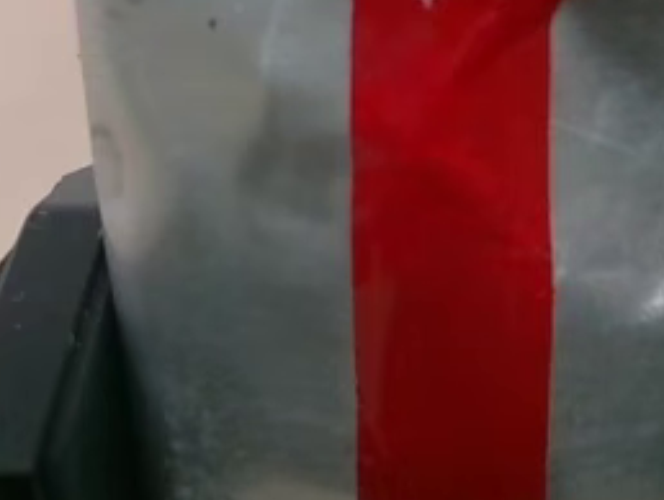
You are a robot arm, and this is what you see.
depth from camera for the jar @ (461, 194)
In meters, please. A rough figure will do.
0.06 meters, roughly.
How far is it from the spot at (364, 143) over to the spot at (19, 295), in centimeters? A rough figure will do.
approx 3 centimeters
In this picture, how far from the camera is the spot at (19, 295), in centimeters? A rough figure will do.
Close to 7 centimeters.
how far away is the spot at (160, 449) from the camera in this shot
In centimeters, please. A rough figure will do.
The spot at (160, 449) sits about 7 centimeters away.
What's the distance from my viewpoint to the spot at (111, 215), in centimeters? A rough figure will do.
About 7 centimeters.
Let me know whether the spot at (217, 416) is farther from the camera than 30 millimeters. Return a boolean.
true
